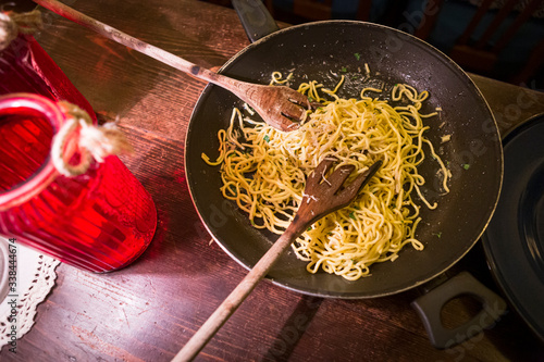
Before the grasp: does the rope knot at (85, 141) fit within a 20 mm grip aperture? Write 1 for yes and 0 for no.
0
Before the grasp: does the pan handle at (446, 295) fit within a 200 mm grip aperture? Write 1 for yes and 0 for no.
1
Before the grasp: does the pan rim at (354, 294) fit within a 500 mm grip aperture? Write 1 for yes and 0 for no.
1
Give me the range from the camera to the pan rim at (354, 294). Use mm. A rough figure will do. Digits only.
323
Tell me how far into the scene the rope knot at (85, 141) sits, measured from the camera. Use mm. A rough figure will do. Digits only.
243
